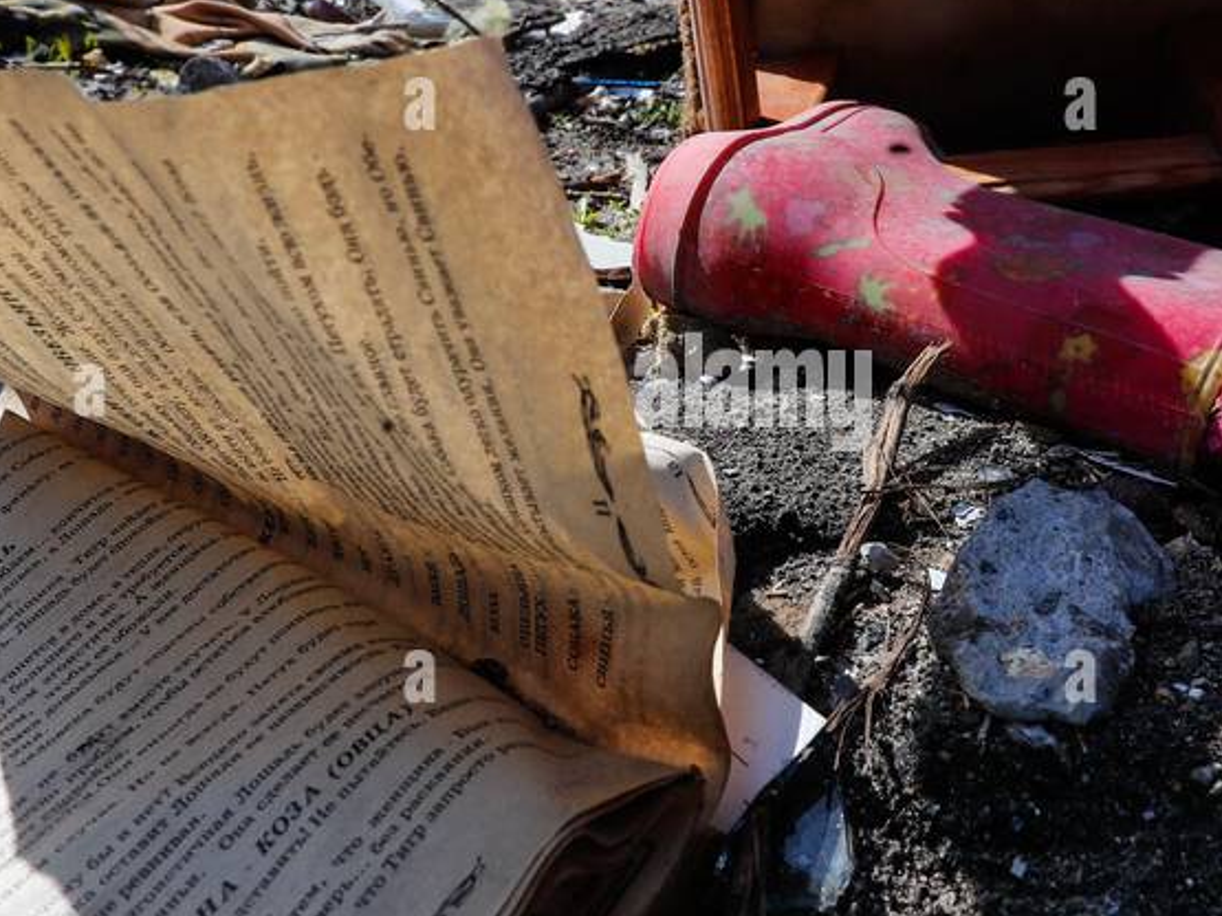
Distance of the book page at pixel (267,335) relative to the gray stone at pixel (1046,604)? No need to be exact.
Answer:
My estimate is 186 millimeters.
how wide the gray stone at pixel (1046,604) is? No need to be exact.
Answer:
Probably around 57 millimeters.
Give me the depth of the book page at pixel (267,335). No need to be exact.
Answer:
I'd estimate 335 millimeters.
